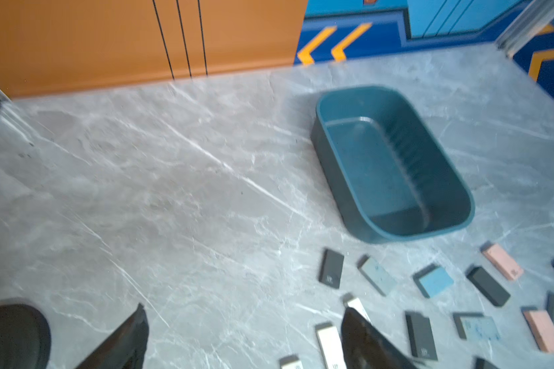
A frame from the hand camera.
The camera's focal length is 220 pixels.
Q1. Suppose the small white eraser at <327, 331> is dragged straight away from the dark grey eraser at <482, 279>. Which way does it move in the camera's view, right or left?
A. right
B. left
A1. B. left

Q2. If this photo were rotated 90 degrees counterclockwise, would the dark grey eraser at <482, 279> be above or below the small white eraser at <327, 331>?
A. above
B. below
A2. A. above

